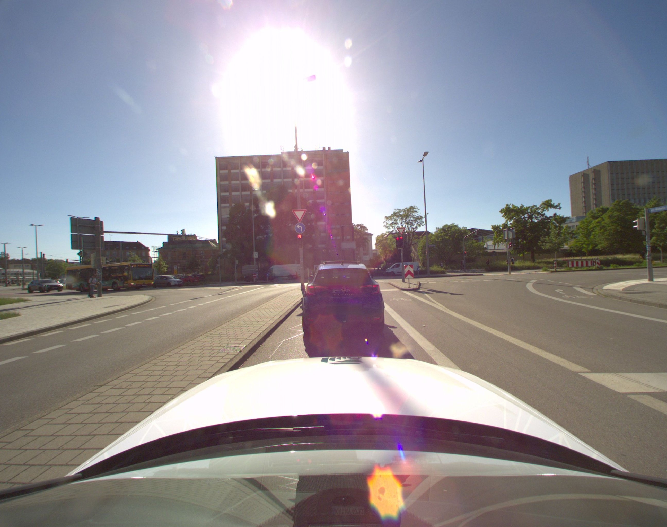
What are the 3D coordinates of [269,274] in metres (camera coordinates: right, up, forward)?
(-9.27, -1.67, 33.45)

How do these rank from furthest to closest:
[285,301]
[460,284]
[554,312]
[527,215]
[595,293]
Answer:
[527,215] > [460,284] > [595,293] > [285,301] > [554,312]

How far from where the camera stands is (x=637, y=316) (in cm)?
639

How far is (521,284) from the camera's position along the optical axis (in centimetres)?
1381

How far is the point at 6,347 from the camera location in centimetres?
570

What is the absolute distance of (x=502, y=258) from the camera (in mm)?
55940

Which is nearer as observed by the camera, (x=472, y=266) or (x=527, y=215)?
(x=472, y=266)

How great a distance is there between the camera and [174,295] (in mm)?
17172

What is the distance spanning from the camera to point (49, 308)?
43.3 feet

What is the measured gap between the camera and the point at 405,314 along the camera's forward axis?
7.29 metres

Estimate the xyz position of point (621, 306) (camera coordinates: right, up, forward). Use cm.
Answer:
(880, -136, 774)

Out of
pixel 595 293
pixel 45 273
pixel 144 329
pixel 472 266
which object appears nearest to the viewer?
pixel 144 329

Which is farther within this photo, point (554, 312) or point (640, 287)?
point (640, 287)

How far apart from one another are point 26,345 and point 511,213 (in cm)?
5773

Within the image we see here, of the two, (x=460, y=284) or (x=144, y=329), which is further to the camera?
(x=460, y=284)

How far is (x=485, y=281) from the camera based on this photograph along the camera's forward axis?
16.2 m

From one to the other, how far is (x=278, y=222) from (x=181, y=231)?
2526 cm

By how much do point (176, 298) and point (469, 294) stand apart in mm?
16359

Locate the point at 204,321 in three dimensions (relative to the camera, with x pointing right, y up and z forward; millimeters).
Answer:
(-3763, -1655, 7030)

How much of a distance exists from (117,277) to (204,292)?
17.8m

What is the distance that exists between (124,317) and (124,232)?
676 inches

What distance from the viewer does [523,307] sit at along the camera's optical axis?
793 centimetres

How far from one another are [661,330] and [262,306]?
9.92m
